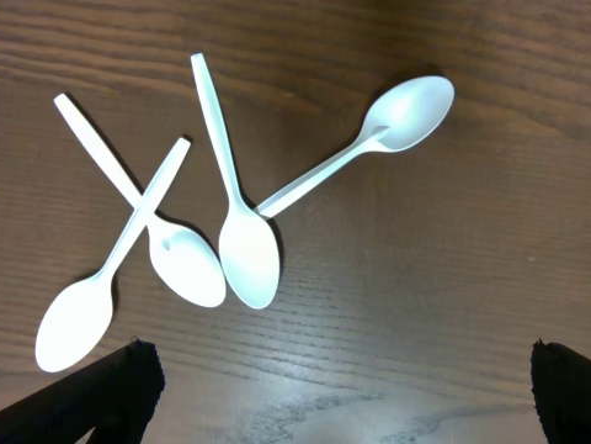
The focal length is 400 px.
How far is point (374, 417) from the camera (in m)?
0.27
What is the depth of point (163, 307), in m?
0.26
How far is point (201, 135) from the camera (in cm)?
26.0
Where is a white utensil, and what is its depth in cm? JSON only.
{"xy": [76, 318], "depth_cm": 25.5}
